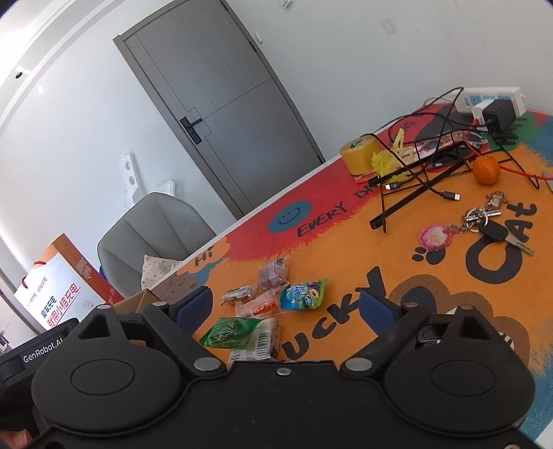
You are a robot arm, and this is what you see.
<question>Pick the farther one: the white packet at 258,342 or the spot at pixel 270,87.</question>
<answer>the spot at pixel 270,87</answer>
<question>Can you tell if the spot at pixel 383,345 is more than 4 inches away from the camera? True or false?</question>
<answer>false</answer>
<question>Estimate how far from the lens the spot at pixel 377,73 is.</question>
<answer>around 30.9 inches</answer>
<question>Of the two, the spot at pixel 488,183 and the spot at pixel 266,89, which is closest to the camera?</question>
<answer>the spot at pixel 488,183</answer>
